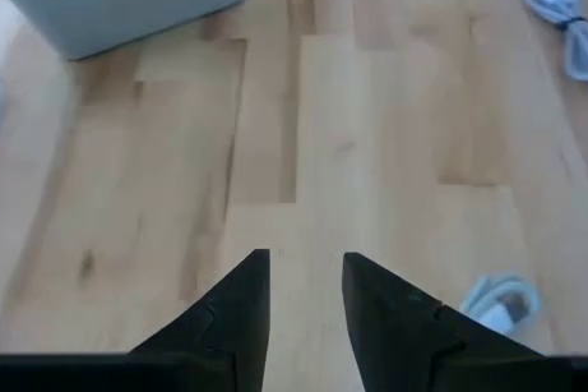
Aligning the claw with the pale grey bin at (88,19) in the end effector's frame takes 15.2cm left and 7.6cm up.
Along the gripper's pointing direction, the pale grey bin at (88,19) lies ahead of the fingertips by 25.1cm.
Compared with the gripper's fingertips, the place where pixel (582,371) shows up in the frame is lower.
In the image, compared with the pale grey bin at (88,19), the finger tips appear lower.
